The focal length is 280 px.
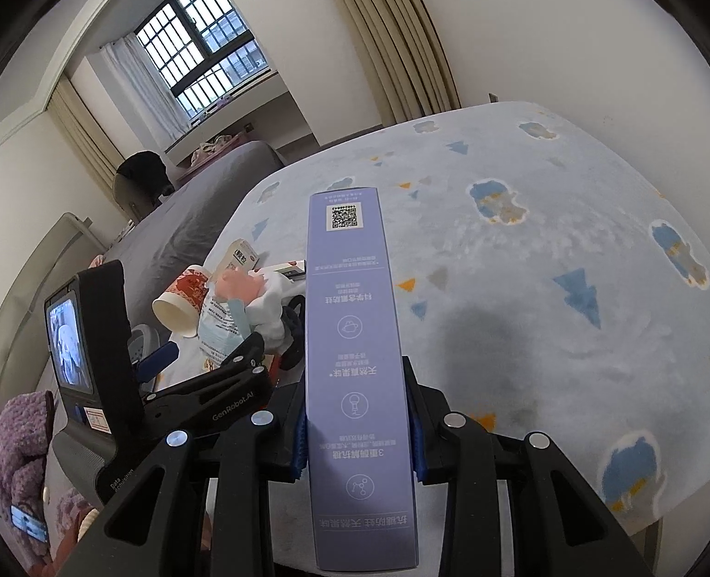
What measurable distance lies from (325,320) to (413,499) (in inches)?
2.69

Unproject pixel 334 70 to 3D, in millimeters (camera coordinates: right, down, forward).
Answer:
(-138, -1454, 1475)

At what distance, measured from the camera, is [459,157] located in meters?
0.354

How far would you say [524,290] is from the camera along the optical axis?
0.192 metres

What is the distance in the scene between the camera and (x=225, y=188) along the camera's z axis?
2.810ft

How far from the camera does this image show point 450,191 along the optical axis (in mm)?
308

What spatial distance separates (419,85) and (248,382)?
6.164 feet

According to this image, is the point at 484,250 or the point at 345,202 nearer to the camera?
the point at 345,202

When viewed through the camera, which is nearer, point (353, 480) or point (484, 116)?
point (353, 480)

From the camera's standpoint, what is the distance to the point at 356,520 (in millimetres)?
65

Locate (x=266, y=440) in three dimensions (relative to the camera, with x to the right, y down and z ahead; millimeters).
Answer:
(-26, 43, 70)

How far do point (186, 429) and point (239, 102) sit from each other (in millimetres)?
2481

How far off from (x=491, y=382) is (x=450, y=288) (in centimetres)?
8.7

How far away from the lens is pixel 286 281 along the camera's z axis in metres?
0.246

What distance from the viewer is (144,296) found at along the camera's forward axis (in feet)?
1.788

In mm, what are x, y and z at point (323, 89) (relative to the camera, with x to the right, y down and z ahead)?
(-217, -1371, 1587)

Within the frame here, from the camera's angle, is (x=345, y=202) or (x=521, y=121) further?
(x=521, y=121)

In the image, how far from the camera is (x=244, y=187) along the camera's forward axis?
3.058 feet

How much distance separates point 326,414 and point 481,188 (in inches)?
11.90

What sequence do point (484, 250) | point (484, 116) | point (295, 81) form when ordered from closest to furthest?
point (484, 250)
point (484, 116)
point (295, 81)

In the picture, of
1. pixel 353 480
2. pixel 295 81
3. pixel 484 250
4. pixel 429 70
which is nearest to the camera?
pixel 353 480

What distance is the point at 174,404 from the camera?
4.60 inches

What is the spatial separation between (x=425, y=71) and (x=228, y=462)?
1.925 meters
